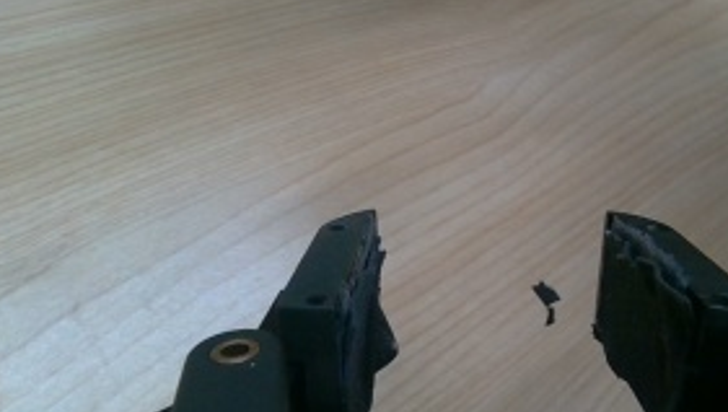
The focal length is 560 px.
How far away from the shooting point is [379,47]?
8.70 inches

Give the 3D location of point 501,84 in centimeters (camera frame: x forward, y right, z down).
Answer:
(22.9, 5.7, -5.0)

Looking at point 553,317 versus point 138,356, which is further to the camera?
point 553,317

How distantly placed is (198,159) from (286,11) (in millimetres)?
70

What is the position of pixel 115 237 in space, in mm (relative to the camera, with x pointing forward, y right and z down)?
(167, -69, 9)

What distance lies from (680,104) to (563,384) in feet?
0.511

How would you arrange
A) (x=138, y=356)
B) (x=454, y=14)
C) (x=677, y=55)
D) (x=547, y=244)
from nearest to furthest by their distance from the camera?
(x=138, y=356) < (x=547, y=244) < (x=454, y=14) < (x=677, y=55)

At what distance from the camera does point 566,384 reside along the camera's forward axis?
179 millimetres

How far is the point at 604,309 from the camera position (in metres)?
0.102

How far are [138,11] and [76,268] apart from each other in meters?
0.090

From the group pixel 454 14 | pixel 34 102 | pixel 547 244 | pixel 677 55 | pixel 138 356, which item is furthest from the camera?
pixel 677 55

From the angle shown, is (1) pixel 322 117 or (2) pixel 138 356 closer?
(2) pixel 138 356

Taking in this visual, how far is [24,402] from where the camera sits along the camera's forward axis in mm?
145

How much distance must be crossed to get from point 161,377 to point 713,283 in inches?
5.31

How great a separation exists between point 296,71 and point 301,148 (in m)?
0.031

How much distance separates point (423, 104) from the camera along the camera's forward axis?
215 mm

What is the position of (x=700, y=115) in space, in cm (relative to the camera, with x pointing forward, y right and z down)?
(25.5, 16.2, -4.4)

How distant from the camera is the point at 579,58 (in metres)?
0.248

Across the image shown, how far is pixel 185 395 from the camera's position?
0.065 m

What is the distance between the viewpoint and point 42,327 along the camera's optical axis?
15.3cm

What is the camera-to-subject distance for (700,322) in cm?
6.8

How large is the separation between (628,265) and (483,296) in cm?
9.8

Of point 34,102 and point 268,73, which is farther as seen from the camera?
point 268,73
